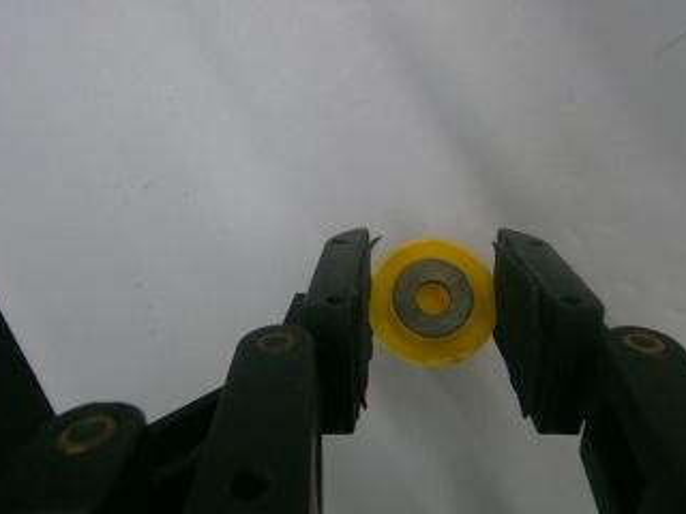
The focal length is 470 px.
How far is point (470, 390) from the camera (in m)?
0.135
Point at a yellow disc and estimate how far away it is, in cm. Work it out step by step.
Position in the image: (431, 326)
Endpoints: (431, 240), (431, 365)
Size in the image = 365 − 240 = 125 px
Real size ≈ 2.3 cm
Depth = focal length × real size ÷ size in the image = 470 × 2.3 ÷ 125 = 8.6 cm
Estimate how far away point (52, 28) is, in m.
0.149
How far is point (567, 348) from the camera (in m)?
0.071
